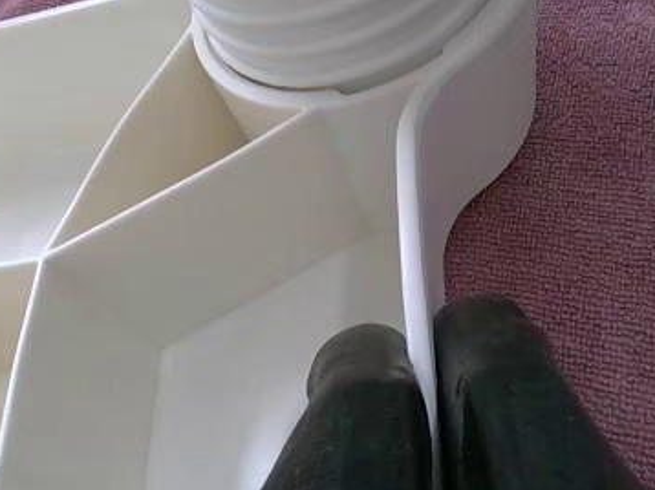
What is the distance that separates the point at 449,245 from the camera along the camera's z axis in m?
0.128

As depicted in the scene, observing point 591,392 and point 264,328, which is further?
point 264,328

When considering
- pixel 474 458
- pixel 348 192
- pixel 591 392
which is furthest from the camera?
pixel 348 192

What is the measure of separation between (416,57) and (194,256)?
0.054 meters

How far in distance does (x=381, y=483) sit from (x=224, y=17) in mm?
77

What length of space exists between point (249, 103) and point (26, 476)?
0.070 m

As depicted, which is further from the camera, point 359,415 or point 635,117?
point 635,117

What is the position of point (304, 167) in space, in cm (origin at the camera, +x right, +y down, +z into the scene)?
(-0.4, -1.3, 13.0)

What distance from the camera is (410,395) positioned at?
71mm

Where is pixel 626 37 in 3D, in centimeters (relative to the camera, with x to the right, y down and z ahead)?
(5.6, -3.9, 13.9)

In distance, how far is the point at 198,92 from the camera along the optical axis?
146 millimetres

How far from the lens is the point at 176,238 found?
0.134 metres

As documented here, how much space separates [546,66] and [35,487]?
0.116 m

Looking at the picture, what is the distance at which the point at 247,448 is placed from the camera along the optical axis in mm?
132

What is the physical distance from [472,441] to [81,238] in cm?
9.0

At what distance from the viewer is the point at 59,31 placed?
16.7 centimetres

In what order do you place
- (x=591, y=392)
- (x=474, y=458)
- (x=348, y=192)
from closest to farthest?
(x=474, y=458), (x=591, y=392), (x=348, y=192)

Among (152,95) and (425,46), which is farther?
(152,95)

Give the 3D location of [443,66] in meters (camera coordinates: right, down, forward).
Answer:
(0.018, -0.027, 0.113)

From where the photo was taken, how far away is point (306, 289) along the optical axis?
0.478 ft

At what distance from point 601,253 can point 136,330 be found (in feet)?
0.290

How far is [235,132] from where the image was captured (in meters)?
0.150

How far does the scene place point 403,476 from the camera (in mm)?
61
